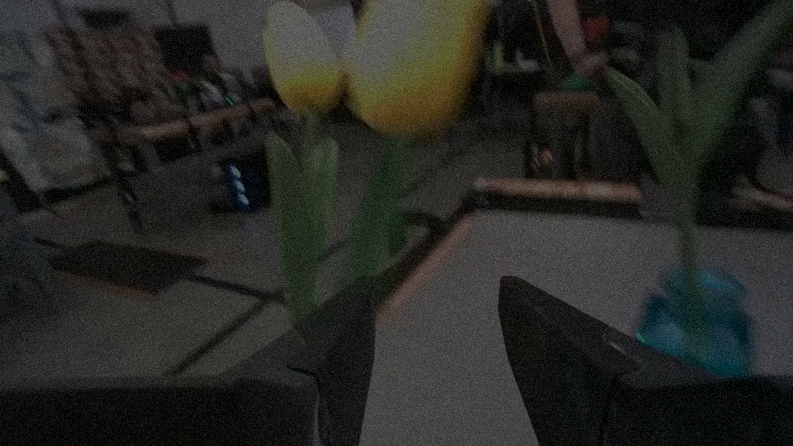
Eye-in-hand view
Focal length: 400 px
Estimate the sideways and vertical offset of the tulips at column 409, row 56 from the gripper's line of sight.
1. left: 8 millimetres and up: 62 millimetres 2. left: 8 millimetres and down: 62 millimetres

1.

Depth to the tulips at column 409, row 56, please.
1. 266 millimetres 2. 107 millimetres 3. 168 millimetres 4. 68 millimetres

2.

